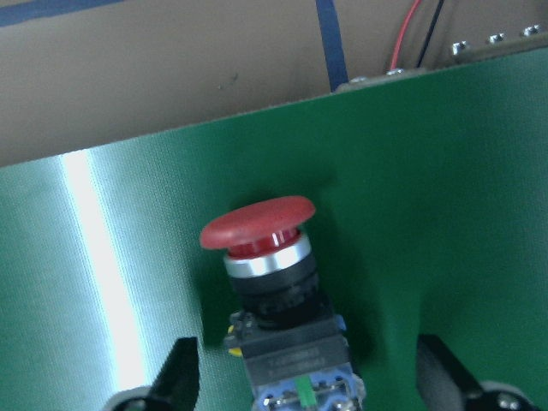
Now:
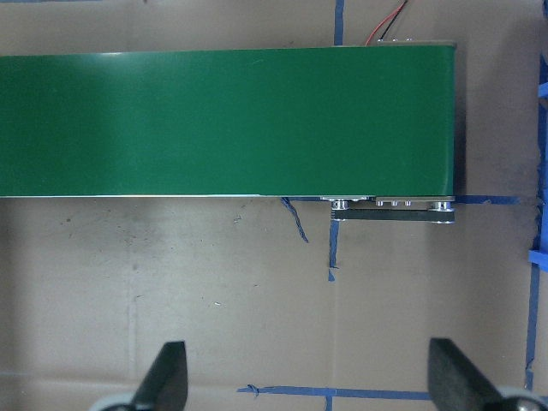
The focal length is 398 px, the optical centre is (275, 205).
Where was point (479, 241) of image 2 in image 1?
out of view
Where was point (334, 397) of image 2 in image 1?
out of view
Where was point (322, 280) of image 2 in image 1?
out of view
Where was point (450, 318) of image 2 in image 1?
out of view
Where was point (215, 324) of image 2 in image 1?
out of view
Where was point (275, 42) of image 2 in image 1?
[199, 83]
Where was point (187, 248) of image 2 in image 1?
out of view
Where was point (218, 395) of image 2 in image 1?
out of view
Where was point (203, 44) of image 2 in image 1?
[48, 119]
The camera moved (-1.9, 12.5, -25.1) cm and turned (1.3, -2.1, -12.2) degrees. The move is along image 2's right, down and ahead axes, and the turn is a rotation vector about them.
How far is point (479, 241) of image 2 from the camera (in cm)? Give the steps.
Match in image 1: out of view, so can't triangulate
Depth ≈ 46.8 cm
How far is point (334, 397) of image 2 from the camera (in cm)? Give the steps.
Match in image 1: out of view, so can't triangulate
Depth ≈ 48.7 cm
